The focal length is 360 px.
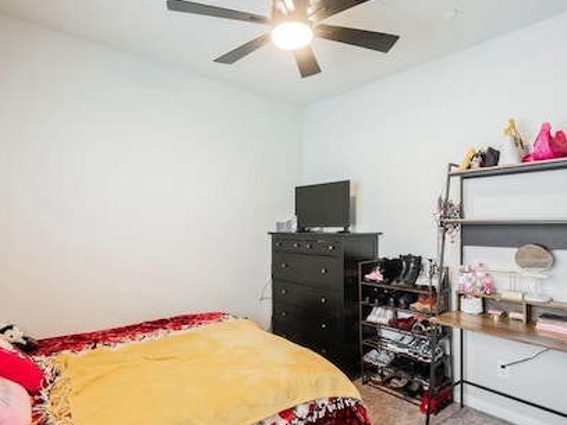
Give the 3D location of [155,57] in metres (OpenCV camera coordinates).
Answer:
(-1.08, -1.30, 3.17)

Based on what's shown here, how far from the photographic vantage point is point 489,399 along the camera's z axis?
259 cm

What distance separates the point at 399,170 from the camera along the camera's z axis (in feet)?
10.7

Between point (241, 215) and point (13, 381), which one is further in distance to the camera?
point (241, 215)

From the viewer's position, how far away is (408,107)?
3.21 metres

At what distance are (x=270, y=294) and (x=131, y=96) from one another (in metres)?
2.35

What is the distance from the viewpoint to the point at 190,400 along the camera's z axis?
165 cm

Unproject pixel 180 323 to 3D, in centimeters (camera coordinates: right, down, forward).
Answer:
(-82, 89, 289)

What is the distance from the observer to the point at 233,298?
146 inches

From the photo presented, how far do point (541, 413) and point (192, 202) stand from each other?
3.18m

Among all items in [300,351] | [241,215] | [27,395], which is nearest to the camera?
[27,395]

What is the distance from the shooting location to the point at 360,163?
363 centimetres

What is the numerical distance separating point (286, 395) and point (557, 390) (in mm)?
1858

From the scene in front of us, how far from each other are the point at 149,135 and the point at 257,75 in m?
1.12

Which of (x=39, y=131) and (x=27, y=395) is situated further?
(x=39, y=131)

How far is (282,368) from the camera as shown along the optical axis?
199 cm

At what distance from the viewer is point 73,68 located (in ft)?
9.32

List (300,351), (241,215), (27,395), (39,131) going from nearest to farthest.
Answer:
(27,395)
(300,351)
(39,131)
(241,215)

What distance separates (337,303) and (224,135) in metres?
1.97

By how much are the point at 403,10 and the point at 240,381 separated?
2432mm

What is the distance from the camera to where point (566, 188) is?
89.6 inches

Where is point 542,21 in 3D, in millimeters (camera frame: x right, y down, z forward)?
(1750, -1281, 2428)

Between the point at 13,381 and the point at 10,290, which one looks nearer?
the point at 13,381
